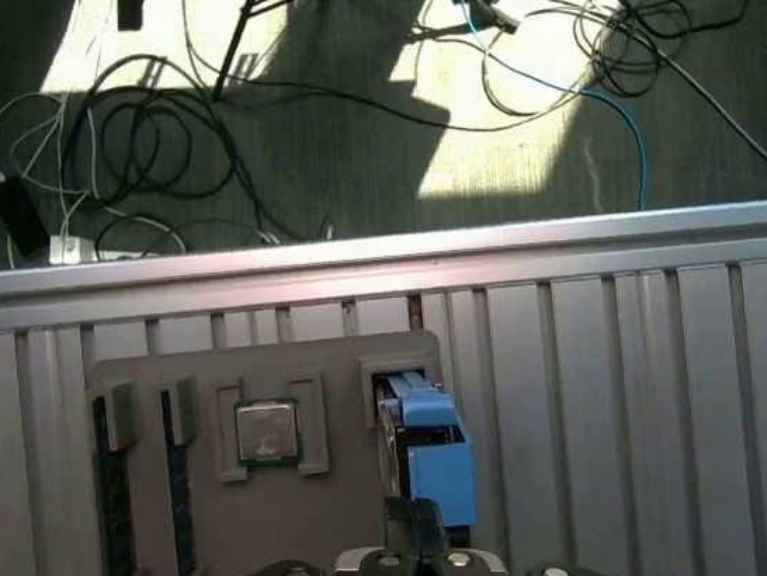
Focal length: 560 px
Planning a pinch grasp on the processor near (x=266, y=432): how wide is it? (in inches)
1.4 in
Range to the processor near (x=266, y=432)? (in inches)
12.4 in
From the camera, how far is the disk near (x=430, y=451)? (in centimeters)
17.7 cm
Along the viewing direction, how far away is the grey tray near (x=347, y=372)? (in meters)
0.326 m
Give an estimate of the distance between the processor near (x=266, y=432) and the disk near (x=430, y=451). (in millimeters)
160 mm
